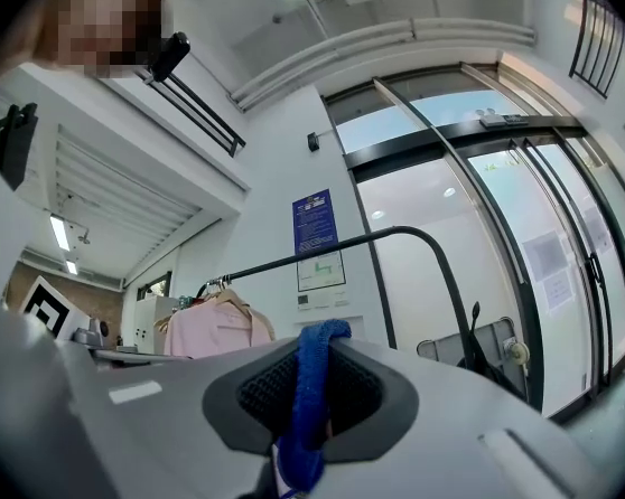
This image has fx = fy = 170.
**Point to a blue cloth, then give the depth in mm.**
(317,357), 85 millimetres

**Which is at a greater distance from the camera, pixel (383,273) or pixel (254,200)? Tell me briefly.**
Seen from the camera, of pixel (383,273) and pixel (254,200) the further one is pixel (254,200).

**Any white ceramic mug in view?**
No.

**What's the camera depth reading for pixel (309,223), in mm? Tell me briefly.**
Looking through the camera, pixel (309,223) is about 1111 millimetres away.

